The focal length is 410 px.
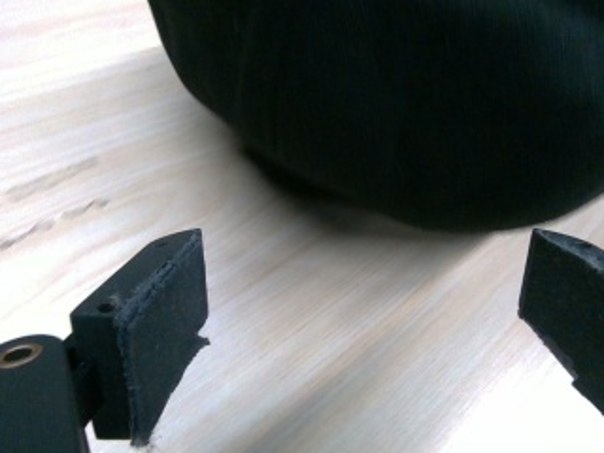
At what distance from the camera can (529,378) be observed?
162 millimetres

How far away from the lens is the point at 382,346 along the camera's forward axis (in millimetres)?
165

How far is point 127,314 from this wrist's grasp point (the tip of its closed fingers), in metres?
0.064

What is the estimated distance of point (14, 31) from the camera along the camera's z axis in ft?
0.867

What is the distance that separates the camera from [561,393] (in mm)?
160

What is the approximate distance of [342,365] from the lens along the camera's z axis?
15.9cm

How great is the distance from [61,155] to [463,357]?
0.210 meters

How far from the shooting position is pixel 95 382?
68 millimetres

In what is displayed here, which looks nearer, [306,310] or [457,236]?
[306,310]

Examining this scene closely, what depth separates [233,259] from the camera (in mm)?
183

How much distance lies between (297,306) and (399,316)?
4.4 centimetres

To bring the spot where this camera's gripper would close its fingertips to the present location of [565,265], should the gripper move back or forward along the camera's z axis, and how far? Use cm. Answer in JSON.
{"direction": "back", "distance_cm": 3.4}

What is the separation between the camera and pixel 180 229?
0.190 meters

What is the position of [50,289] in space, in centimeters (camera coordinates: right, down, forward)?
(-9.8, 2.5, 16.6)

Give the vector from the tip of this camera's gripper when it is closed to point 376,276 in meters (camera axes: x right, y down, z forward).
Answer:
(0.017, 0.015, 0.073)

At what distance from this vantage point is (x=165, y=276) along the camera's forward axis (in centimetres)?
8.0

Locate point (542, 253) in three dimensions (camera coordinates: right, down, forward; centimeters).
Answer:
(5.2, 0.6, 8.5)

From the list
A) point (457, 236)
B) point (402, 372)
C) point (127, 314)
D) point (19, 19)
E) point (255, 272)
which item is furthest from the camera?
point (19, 19)

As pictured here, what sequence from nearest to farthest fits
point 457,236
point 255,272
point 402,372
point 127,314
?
point 127,314
point 402,372
point 255,272
point 457,236

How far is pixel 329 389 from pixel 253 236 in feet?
0.248

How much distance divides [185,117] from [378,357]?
16.6cm

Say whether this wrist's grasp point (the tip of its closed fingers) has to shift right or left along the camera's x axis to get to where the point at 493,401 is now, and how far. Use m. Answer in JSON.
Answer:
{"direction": "right", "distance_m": 0.058}

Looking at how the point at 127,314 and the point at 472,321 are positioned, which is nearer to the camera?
the point at 127,314

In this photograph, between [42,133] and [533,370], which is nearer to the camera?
[533,370]

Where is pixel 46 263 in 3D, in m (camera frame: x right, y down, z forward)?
(-0.104, 0.015, 0.173)

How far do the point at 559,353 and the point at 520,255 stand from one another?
13.2cm

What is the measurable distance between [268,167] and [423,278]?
9.8 centimetres
